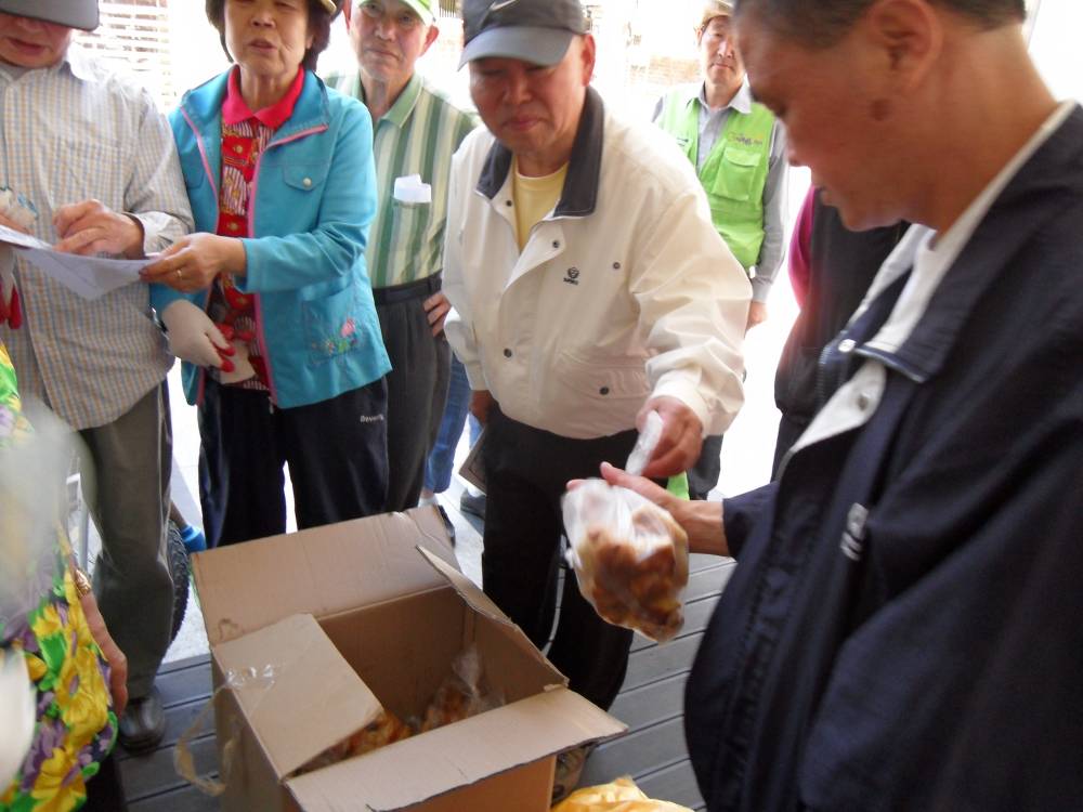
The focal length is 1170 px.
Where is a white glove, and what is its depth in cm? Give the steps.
Pixel: (194, 336)
Opposite edges: (167, 308), (230, 368)
Apparent size = √((230 - 167)² + (368 - 308)²) = 87 px
Actual size ≈ 17.9 cm
Depth = focal length · actual size / apparent size = 1170 · 17.9 / 87 = 240.7 cm
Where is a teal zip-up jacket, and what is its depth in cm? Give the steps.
Pixel: (294, 240)
Opposite edges: (229, 75), (323, 400)
Apparent size = √((323 - 229)² + (400 - 75)²) = 338 px
Actual size ≈ 72.3 cm
Depth = focal length · actual size / apparent size = 1170 · 72.3 / 338 = 250.3 cm
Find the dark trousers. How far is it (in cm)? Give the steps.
Pixel: (133, 532)
Opposite edges: (131, 408), (138, 698)
Apparent size = √((138 - 131)² + (698 - 408)²) = 290 px
Actual size ≈ 60.5 cm
Depth = focal length · actual size / apparent size = 1170 · 60.5 / 290 = 244.1 cm
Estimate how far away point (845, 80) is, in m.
1.421
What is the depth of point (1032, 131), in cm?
140.4
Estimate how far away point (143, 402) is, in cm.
239.9
